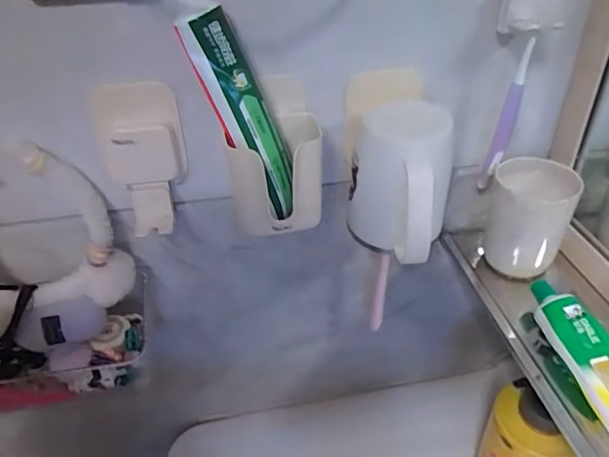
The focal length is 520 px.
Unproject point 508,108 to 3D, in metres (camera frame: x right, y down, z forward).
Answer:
(0.178, -0.105, 0.452)

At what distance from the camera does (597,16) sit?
0.43 metres

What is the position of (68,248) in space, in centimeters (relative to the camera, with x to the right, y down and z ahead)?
(-22.0, 1.9, 48.1)

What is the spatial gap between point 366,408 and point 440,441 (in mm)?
100

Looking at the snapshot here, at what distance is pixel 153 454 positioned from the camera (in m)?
0.73

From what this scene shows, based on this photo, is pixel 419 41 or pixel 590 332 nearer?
pixel 590 332

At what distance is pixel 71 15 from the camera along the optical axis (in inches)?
14.30

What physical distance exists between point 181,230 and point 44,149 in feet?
0.47

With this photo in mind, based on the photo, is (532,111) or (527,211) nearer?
(527,211)

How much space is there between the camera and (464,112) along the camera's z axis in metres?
0.50

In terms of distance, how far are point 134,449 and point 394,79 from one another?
1.873 ft

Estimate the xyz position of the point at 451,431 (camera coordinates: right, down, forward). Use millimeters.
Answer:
(191, 264, 672)

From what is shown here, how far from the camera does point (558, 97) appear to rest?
513 mm

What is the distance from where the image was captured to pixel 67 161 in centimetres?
43.9

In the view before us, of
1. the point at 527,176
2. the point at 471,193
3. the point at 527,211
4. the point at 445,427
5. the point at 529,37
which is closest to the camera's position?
the point at 529,37

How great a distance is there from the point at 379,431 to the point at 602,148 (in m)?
0.43

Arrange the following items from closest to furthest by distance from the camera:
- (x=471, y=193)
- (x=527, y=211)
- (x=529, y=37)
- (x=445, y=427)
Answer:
(x=529, y=37) → (x=527, y=211) → (x=471, y=193) → (x=445, y=427)

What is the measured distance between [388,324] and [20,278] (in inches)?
16.43

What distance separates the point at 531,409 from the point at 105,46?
506mm

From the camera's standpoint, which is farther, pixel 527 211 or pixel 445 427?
pixel 445 427

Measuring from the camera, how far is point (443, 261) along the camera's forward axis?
2.014ft

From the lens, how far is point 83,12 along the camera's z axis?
361 millimetres

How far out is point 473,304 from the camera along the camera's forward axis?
26.62 inches
